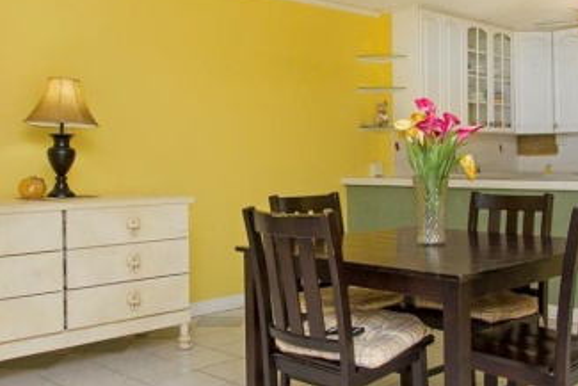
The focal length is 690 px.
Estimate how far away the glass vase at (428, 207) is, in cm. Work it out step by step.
Edge pixels: (430, 179), (430, 246)
Actual size ≈ 26.0 cm
Size in the image = 246 - 179 = 67 px
Depth = focal length · actual size / size in the image = 690 · 26.0 / 67 = 267.8 cm
